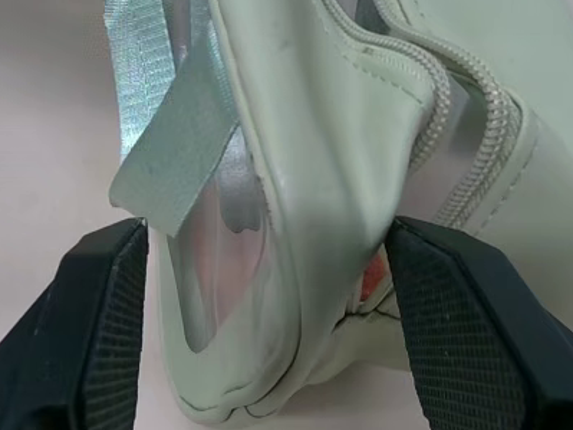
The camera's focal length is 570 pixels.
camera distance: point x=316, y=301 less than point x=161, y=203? Yes
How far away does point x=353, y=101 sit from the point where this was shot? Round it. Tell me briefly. The image puts point x=353, y=101 at a depth of 9 cm.
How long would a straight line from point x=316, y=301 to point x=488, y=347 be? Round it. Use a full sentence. In the real scene, point x=316, y=301 and point x=488, y=347 are separated by 3 cm, point to point.
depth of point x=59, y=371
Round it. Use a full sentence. Seen from the camera, point x=59, y=371 lies at a depth of 6 cm.
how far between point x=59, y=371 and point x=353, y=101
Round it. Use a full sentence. The actual distance between point x=59, y=371 and point x=353, y=101 is close to 6 cm.
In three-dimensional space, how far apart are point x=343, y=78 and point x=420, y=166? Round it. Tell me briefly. From point x=343, y=78 to point x=420, y=166 it is 2 cm.
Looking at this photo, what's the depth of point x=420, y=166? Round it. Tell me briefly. Along the camera's viewing axis, point x=420, y=166 is 10 cm out.
